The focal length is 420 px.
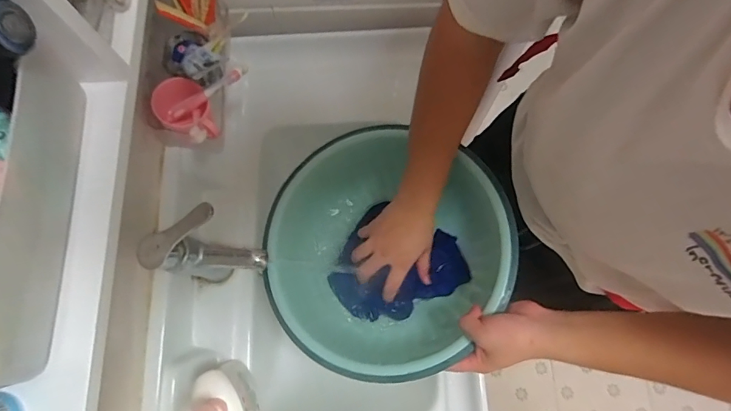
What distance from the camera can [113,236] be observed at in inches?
14.18

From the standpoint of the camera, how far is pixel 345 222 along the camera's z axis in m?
0.694

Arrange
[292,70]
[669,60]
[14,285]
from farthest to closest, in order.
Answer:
[292,70] > [14,285] > [669,60]

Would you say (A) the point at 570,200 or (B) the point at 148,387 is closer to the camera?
(A) the point at 570,200

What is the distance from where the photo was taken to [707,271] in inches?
11.51

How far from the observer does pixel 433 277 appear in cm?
64.5

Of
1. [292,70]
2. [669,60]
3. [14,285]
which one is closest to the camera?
[669,60]

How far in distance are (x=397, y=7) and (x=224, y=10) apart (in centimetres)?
29.5

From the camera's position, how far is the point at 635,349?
41.7cm

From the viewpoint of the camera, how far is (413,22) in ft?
2.454

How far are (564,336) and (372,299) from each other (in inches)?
11.07

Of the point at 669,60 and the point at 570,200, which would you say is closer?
the point at 669,60

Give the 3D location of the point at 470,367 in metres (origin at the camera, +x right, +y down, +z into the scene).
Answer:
(0.125, 0.193, 0.500)

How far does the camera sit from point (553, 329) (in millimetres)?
454

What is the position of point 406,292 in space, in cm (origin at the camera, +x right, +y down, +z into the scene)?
(6.1, 13.0, 62.9)

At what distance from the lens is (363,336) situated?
0.617m

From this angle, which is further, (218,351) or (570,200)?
(218,351)

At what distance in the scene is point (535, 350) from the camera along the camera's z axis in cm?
45.5

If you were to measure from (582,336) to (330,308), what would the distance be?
0.350 metres

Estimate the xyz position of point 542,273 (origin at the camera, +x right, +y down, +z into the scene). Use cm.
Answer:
(27.7, 10.6, 65.8)

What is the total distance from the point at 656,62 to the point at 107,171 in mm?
406

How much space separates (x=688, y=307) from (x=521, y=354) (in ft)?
0.576

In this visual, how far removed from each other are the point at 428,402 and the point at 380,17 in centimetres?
64.2
